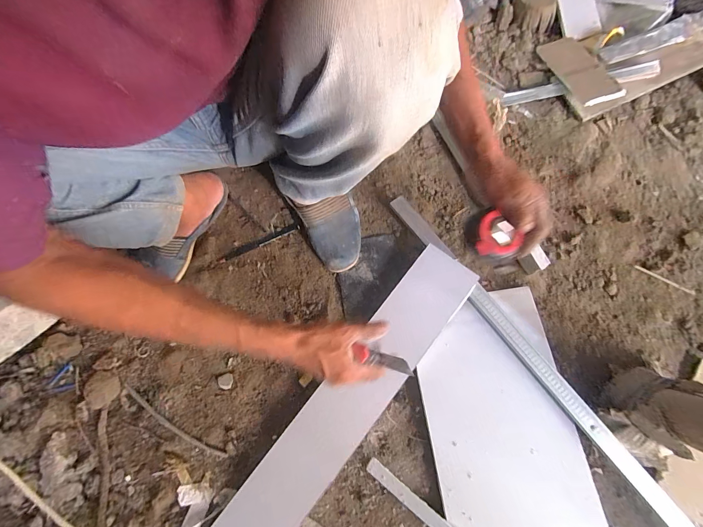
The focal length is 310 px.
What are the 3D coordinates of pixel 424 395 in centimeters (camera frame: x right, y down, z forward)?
(11.5, 20.7, 49.1)

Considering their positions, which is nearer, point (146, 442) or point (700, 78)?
point (146, 442)

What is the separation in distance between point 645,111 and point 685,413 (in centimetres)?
61.2

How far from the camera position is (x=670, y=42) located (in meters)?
0.66

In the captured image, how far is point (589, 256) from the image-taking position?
571 mm

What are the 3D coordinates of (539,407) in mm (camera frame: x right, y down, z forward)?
(290, 221, 481)

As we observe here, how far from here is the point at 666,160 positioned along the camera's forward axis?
633mm

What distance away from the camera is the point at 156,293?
0.29 meters

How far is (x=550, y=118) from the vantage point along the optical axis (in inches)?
25.75

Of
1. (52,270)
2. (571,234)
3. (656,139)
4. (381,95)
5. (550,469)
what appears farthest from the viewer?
(656,139)

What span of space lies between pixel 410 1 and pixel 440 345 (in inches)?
17.77

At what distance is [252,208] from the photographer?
24.19 inches

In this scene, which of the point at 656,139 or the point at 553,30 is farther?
the point at 553,30

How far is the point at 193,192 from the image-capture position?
516 millimetres

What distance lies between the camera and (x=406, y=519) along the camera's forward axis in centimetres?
46.1

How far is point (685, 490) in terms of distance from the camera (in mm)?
461

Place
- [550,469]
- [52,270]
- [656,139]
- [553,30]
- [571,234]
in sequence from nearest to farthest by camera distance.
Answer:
1. [52,270]
2. [550,469]
3. [571,234]
4. [656,139]
5. [553,30]

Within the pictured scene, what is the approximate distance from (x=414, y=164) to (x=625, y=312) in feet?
1.53

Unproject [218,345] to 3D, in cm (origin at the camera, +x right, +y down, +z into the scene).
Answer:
(-13.8, 8.5, 32.2)

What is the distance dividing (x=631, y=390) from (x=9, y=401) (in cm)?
100.0

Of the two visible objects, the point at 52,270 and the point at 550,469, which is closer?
the point at 52,270

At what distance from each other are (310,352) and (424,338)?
0.23 meters

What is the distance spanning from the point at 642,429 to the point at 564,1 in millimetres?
916
